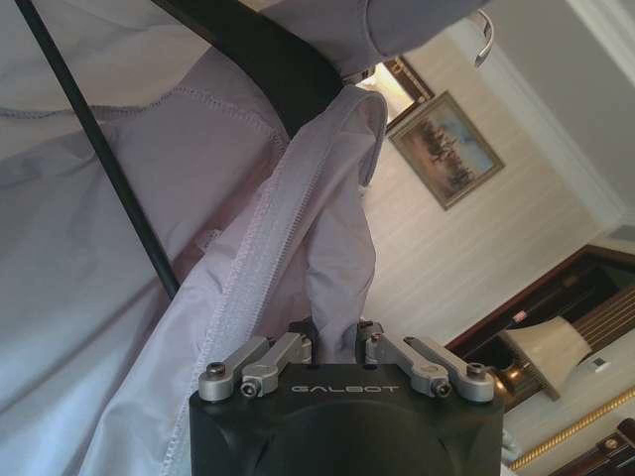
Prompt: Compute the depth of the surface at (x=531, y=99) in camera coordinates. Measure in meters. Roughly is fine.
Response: 3.18 meters

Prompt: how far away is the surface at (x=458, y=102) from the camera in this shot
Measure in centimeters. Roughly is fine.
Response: 326 centimeters

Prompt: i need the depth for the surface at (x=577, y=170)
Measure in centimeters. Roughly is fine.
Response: 322 centimeters

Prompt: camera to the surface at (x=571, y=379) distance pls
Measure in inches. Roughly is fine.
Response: 86 inches

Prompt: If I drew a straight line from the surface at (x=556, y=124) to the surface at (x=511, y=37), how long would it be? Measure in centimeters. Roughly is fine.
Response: 82 centimeters

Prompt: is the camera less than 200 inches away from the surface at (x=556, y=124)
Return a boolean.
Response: true

